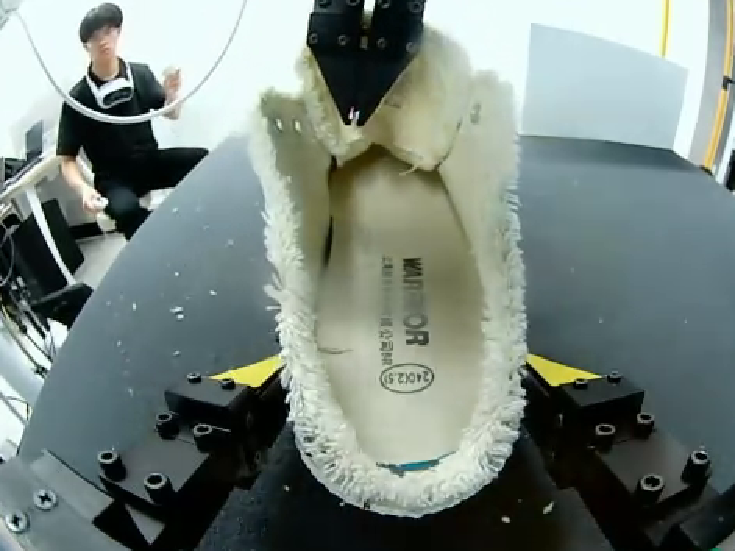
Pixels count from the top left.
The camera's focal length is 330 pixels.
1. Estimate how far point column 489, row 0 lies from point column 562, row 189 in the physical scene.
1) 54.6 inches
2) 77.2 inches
1)
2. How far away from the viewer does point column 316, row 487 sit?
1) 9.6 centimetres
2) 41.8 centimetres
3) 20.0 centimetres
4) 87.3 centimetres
1)
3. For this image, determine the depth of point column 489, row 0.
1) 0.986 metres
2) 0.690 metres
1)
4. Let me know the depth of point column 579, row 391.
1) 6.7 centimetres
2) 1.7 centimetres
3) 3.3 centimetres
1)
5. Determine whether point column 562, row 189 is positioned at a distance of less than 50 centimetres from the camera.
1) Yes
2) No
1)
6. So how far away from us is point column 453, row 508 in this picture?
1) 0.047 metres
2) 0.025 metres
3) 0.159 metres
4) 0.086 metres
4)
